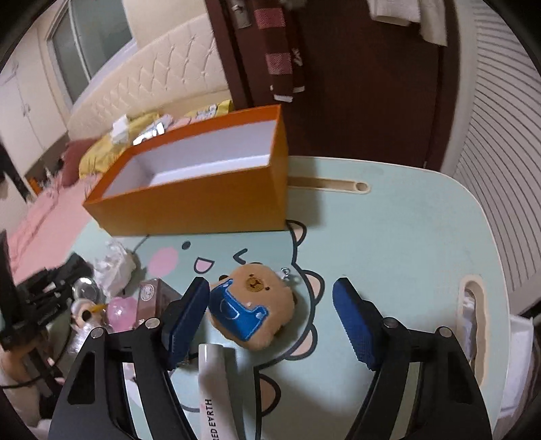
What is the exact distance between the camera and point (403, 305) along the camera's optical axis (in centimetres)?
11.6

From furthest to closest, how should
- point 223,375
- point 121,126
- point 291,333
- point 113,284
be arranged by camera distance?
point 121,126
point 113,284
point 291,333
point 223,375

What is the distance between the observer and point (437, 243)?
0.14 metres

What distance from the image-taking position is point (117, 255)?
0.520 feet

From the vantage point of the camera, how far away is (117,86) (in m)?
0.69

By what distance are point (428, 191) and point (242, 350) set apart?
0.23 meters

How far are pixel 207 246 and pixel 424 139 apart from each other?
29.62 inches

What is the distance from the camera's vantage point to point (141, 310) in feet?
0.35

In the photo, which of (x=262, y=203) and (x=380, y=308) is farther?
(x=262, y=203)

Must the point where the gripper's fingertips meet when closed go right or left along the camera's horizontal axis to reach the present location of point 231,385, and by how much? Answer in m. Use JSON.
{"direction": "left", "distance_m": 0.026}

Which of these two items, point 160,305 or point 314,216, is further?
point 314,216

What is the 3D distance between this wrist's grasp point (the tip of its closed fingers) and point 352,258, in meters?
0.07

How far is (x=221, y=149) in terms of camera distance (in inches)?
9.81

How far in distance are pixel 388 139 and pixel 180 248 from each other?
28.39 inches

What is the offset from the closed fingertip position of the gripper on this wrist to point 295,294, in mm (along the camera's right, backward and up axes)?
(17, -11, -10)

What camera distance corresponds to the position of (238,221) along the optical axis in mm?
170

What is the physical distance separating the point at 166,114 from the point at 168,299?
0.98 meters

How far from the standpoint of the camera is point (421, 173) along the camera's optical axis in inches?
7.50

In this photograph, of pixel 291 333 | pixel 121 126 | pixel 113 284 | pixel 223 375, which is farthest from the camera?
pixel 121 126

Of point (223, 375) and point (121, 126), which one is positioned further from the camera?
point (121, 126)

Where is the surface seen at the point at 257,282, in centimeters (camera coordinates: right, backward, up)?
(-0.7, -12.0, -3.2)

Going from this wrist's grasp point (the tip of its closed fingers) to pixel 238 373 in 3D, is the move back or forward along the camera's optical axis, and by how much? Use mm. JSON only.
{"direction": "back", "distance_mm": 19}

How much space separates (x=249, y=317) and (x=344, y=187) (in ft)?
0.51

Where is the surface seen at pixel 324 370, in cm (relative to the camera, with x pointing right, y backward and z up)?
(3.4, -10.3, -8.7)

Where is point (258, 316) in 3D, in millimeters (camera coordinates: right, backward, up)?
(-6, -105, -48)

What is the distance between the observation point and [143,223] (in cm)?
18.4

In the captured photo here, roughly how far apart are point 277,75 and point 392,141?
0.44 m
